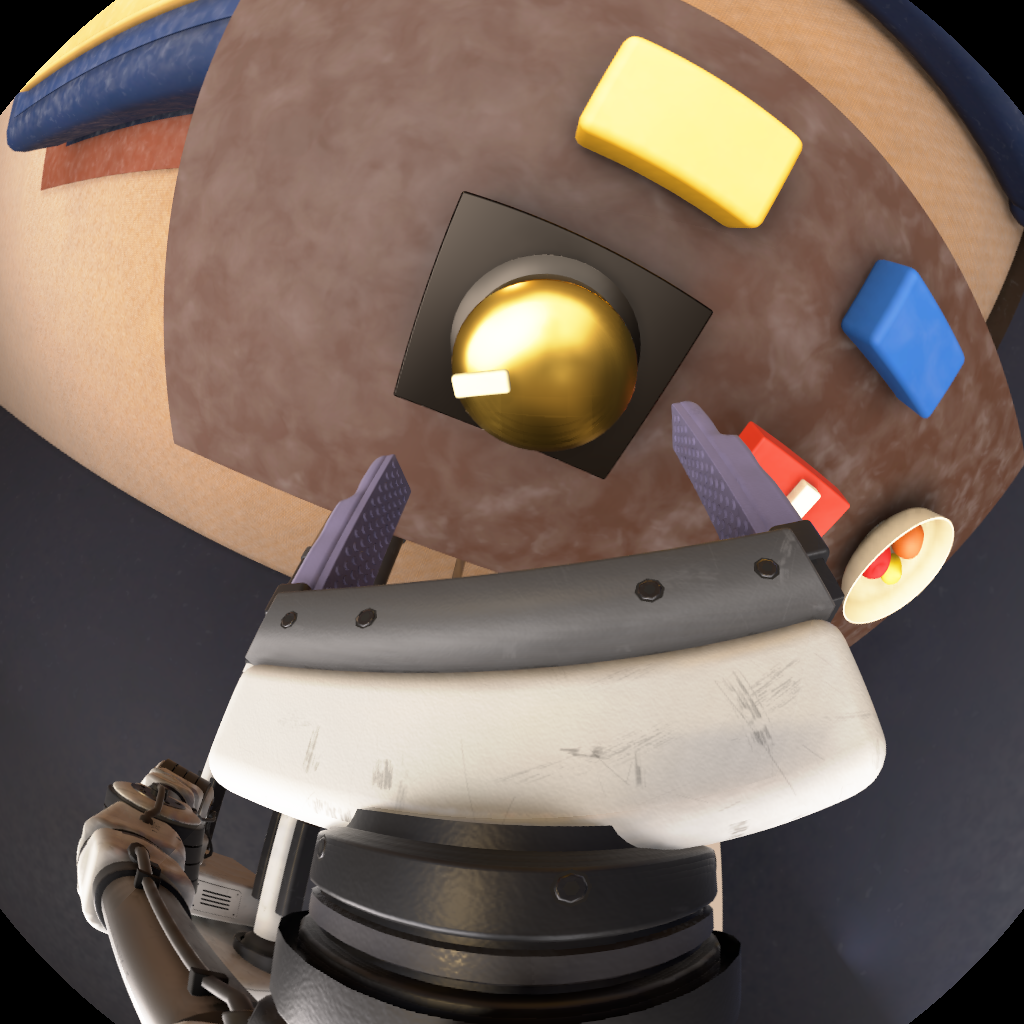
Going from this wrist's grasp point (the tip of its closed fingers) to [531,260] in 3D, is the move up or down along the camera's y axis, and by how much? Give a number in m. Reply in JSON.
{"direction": "up", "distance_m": 0.109}

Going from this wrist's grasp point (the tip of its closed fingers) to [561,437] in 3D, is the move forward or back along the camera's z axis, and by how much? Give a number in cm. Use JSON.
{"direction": "forward", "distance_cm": 4.4}

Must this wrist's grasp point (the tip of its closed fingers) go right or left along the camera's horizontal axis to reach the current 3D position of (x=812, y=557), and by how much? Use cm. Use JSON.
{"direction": "right", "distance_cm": 5.6}

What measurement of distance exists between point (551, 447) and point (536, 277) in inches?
3.45

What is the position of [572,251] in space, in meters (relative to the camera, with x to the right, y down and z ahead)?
(0.033, -0.142, 0.179)

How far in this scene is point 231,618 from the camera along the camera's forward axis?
149.4 cm

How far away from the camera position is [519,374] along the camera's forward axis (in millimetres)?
175

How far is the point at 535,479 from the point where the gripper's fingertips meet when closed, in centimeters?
19.0

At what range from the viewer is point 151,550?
4.805ft

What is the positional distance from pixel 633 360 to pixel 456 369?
8.6cm

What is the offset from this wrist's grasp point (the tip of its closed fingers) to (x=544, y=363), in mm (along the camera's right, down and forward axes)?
(7, -43, 20)

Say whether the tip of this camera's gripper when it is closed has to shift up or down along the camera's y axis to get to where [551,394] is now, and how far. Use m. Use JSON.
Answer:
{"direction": "up", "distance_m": 0.031}

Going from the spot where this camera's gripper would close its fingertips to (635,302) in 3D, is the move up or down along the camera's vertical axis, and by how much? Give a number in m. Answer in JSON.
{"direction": "up", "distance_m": 0.095}

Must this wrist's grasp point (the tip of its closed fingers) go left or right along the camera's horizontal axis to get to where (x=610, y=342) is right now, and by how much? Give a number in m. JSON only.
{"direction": "right", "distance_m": 0.036}

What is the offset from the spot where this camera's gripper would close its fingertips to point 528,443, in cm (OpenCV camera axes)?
(0.1, -1.1, 5.0)

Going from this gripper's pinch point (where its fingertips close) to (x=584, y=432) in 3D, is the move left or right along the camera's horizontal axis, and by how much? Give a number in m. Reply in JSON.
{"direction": "right", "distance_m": 0.029}

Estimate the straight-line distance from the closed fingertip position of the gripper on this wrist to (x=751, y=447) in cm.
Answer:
15.7

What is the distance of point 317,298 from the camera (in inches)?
9.68

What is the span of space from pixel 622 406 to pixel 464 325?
3.42 inches

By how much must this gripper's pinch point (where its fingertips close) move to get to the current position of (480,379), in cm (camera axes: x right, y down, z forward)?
(-2.3, -3.7, 2.5)
